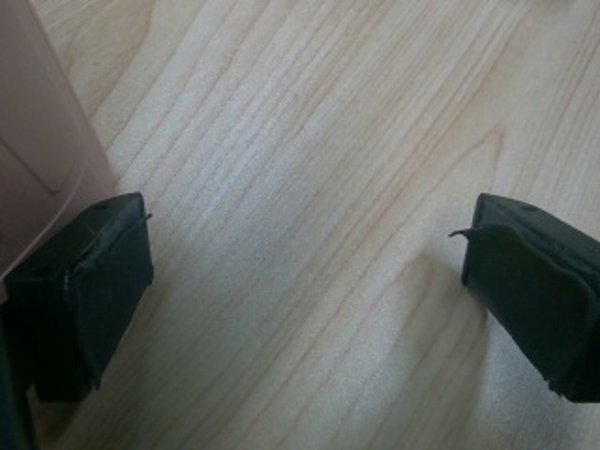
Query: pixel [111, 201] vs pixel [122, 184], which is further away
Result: pixel [122, 184]
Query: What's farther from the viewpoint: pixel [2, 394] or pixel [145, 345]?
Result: pixel [145, 345]
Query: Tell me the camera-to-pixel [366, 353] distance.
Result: 0.094m
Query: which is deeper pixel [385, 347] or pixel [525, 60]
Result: pixel [525, 60]
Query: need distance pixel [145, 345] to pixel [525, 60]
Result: 0.144m
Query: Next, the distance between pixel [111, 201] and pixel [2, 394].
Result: 0.045m
